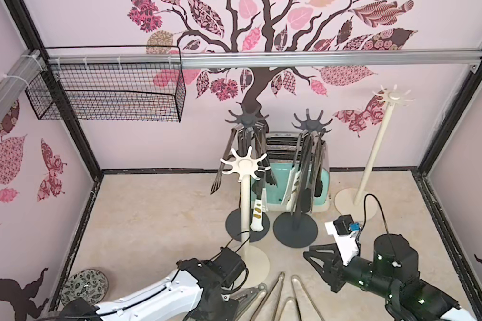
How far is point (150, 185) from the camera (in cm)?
119.4
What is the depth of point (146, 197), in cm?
116.9
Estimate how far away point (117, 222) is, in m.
1.09
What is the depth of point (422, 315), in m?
0.56
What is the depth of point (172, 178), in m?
1.22
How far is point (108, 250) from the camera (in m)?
1.03
